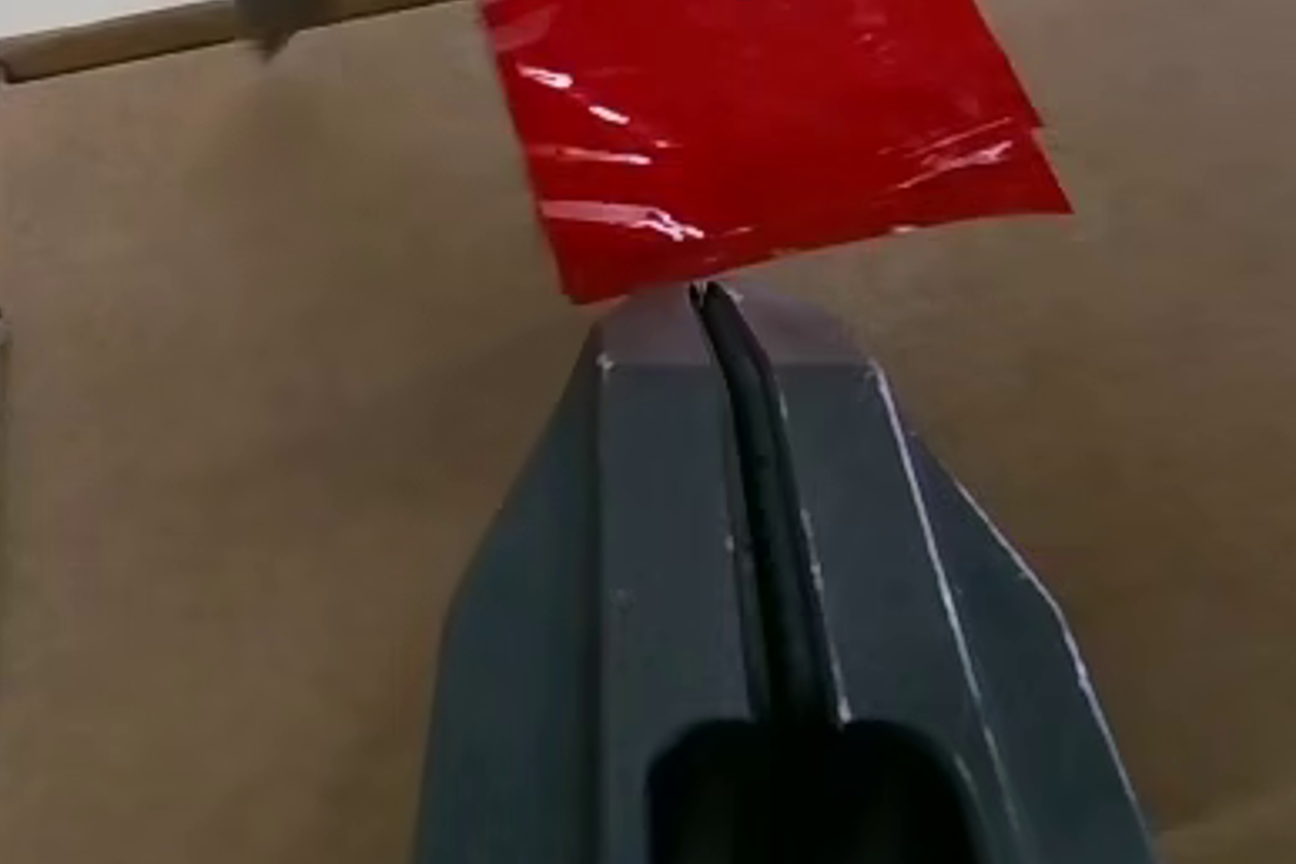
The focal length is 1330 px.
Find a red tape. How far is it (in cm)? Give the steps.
Position in the image: (755, 82)
Edges: (515, 130), (996, 40)
Size in the image = √((996 − 515)² + (130 − 40)²) = 489 px
True size ≈ 4.9 cm
Depth = focal length × true size ÷ size in the image = 1330 × 4.9 ÷ 489 = 13.3 cm
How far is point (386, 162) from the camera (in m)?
0.122
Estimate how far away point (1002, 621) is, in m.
0.062
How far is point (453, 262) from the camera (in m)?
0.114
